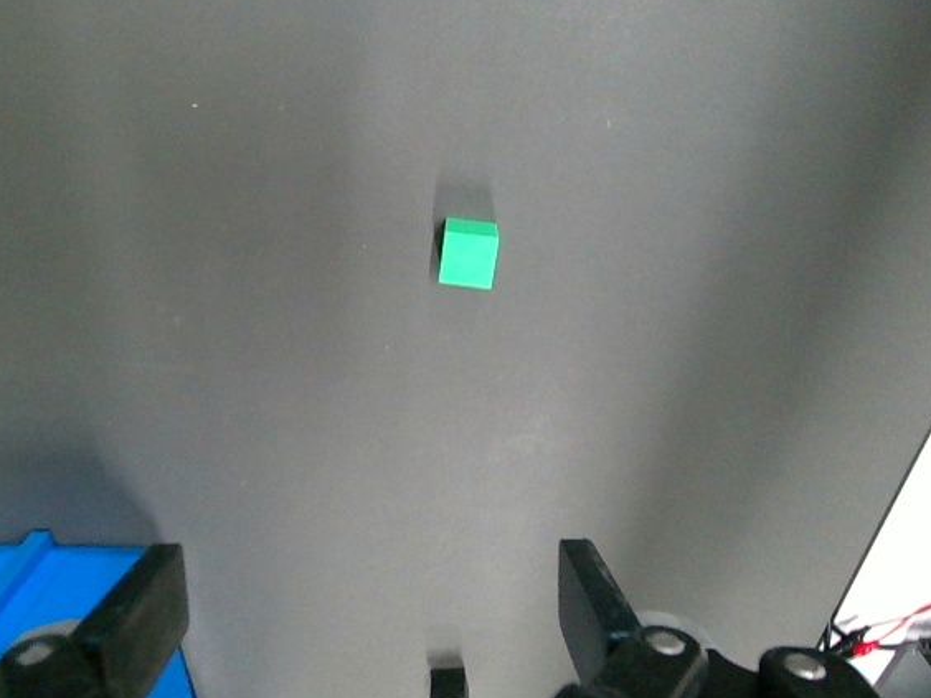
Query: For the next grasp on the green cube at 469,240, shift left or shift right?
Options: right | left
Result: right
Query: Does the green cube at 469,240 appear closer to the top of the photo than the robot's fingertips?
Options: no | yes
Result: yes
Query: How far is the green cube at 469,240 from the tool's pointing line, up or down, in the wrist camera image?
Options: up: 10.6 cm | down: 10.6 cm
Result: up: 10.6 cm
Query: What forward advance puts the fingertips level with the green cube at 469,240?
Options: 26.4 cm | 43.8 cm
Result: 26.4 cm
